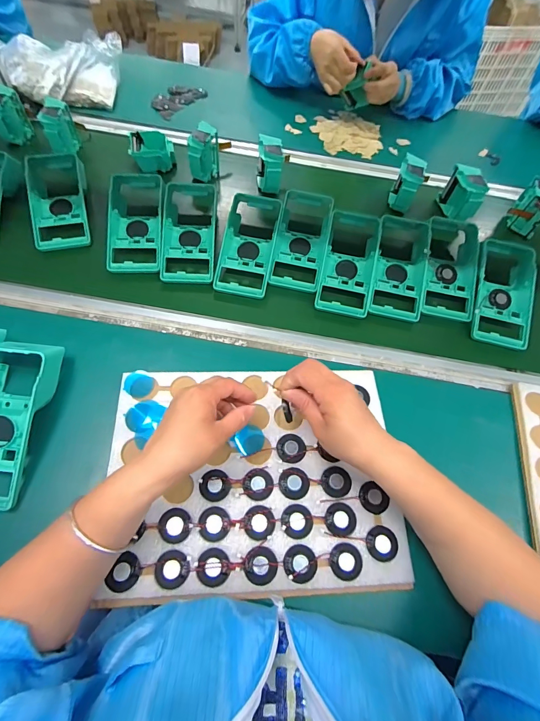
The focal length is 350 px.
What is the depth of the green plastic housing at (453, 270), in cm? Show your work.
Edge pixels: (455, 221), (447, 318)
True size ≈ 15.9 cm
Size in the image = √((455 − 447)² + (318 − 221)²) = 97 px
Distance from the camera = focal length × true size ÷ size in the image = 350 × 15.9 ÷ 97 = 57.4 cm
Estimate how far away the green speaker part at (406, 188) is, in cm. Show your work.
Edge pixels: (419, 157), (396, 214)
True size ≈ 11.0 cm
Size in the image = √((419 − 396)² + (214 − 157)²) = 61 px
Distance from the camera = focal length × true size ÷ size in the image = 350 × 11.0 ÷ 61 = 63.1 cm
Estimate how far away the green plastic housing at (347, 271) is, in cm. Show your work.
Edge pixels: (360, 214), (340, 314)
True size ≈ 16.2 cm
Size in the image = √((360 − 340)² + (314 − 214)²) = 102 px
Distance from the camera = focal length × true size ÷ size in the image = 350 × 16.2 ÷ 102 = 55.6 cm
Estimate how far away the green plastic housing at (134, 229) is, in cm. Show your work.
Edge pixels: (136, 173), (132, 273)
True size ≈ 16.1 cm
Size in the image = √((136 − 132)² + (273 − 173)²) = 100 px
Distance from the camera = focal length × true size ÷ size in the image = 350 × 16.1 ÷ 100 = 56.4 cm
